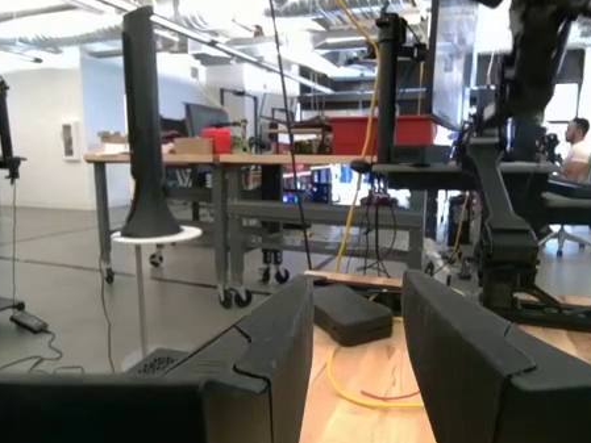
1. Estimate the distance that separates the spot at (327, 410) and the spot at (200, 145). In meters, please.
around 2.55 m
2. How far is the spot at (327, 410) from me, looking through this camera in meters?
around 0.46 m
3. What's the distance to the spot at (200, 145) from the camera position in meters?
around 2.82 m
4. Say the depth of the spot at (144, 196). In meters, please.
around 1.94 m
